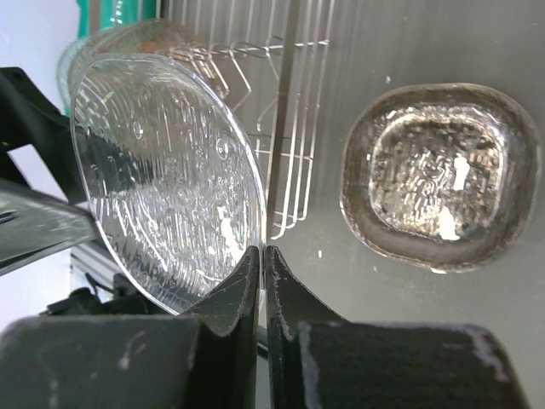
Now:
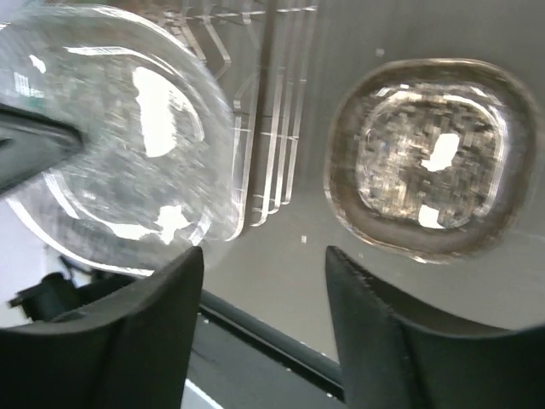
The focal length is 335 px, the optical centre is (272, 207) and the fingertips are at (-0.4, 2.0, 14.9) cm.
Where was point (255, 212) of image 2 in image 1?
[274, 227]
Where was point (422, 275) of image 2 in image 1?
[435, 286]
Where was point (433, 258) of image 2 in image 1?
[444, 268]
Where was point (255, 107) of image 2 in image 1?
[274, 131]
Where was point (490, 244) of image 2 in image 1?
[497, 253]
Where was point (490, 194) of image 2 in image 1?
[495, 207]
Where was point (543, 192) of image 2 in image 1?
[542, 204]
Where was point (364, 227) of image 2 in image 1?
[376, 240]
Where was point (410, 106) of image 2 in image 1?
[417, 126]
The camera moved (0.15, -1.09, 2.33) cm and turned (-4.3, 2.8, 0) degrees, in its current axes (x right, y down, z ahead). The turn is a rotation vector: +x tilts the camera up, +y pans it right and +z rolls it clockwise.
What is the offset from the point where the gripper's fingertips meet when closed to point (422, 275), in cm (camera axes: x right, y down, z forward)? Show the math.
In image 1: (435, 286)
Lens distortion: small
With the camera's turn undone = (435, 286) rotated by (4.3, -2.8, 0) degrees = (413, 258)
Parallax in y = 258 - 275 = -17 px
Pixels from centre = 258 - 207 = 51 px
Depth = (focal length * move down - pixels from centre * move ahead) / parallax = (335 * (-1.09) - 51 * 2.33) / (-17) = (-365.15 - 118.83) / (-17) = -483.98 / (-17) = 28.5 cm
Right of the camera ~ 12.9 cm
Down from the camera ~ 5.9 cm
From the fingertips = (right, down, depth) - fingertips = (12.9, 5.9, 28.5) - (-0.4, 2.0, 14.9) = (13.3, 3.9, 13.6) cm
Would closing now pinch that exact spot? no
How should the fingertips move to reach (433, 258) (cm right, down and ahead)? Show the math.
In image 1: (444, 268)
Lens distortion: small
With the camera's turn undone = (444, 268) rotated by (4.3, -2.8, 0) degrees = (422, 241)
Parallax in y = 241 - 258 = -17 px
Pixels from centre = 241 - 207 = 34 px
Depth = (focal length * move down - pixels from centre * move ahead) / parallax = (335 * (-1.09) - 34 * 2.33) / (-17) = (-365.15 - 79.22) / (-17) = -444.37 / (-17) = 26.1 cm
Right of the camera = (x - centre x) * depth / focal length = (433 - 272) * 26.1 / 335 = 12.5 cm
Down from the camera = (y - centre y) * depth / focal length = (258 - 207) * 26.1 / 335 = 4.0 cm
From the fingertips = (right, down, depth) - fingertips = (12.5, 4.0, 26.1) - (-0.4, 2.0, 14.9) = (12.9, 2.0, 11.2) cm
Would closing now pinch that exact spot? no
